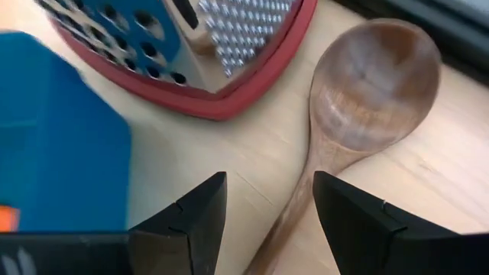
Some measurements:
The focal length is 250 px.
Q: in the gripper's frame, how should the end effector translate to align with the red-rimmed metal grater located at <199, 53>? Left by 2.8 centimetres; up by 5.3 centimetres
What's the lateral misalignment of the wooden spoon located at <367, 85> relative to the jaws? Right by 5.5 centimetres
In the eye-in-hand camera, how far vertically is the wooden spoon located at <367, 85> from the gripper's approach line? Up by 3.6 centimetres
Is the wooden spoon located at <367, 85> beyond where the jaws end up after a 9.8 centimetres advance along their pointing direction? No
